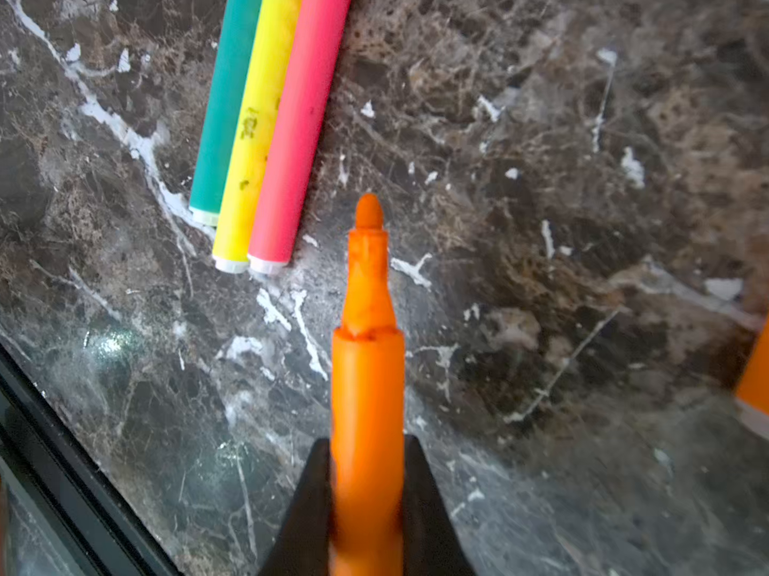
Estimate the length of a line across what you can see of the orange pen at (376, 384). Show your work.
Actual size: about 1.5 cm
Opposite edges: (331, 384), (403, 385)
Size in pixels = sqrt((403 - 331)^2 + (385 - 384)^2) = 72 px
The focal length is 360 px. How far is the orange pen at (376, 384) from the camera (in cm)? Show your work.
Distance = focal length * actual size / size in pixels = 360 * 1.5 / 72 = 7.5 cm
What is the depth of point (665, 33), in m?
0.09
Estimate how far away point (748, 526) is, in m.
0.09
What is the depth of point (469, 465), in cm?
11.9
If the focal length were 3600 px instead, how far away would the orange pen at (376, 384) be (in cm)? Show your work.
Distance = focal length * actual size / size in pixels = 3600 * 1.5 / 72 = 75.0 cm
